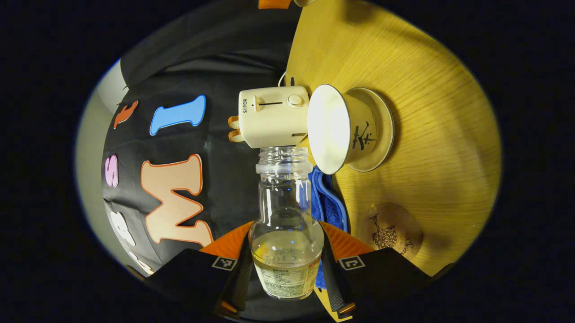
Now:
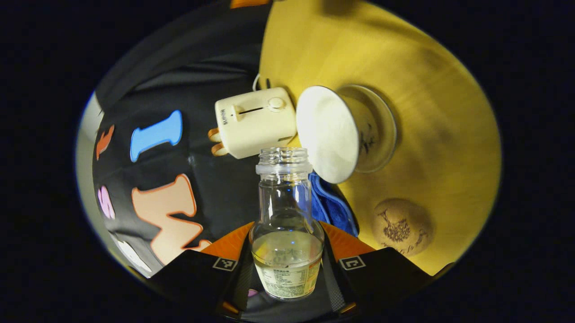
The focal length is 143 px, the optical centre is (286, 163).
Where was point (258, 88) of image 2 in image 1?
[282, 84]
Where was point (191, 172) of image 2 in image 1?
[205, 153]
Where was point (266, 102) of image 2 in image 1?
[286, 98]
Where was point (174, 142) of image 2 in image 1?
[194, 124]
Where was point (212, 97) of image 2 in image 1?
[238, 87]
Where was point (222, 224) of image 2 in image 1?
[223, 207]
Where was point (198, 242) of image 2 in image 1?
[195, 221]
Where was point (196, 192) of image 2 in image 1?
[205, 172]
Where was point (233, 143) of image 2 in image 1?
[249, 131]
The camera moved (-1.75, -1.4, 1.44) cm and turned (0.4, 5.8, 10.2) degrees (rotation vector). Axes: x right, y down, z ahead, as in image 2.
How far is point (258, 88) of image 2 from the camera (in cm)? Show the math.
Same point in image 1: (282, 84)
Lens distortion: too large to triangulate
Estimated depth ~ 60.6 cm
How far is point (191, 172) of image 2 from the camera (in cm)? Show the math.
Same point in image 1: (205, 153)
Lens distortion: too large to triangulate
Estimated depth ~ 45.1 cm
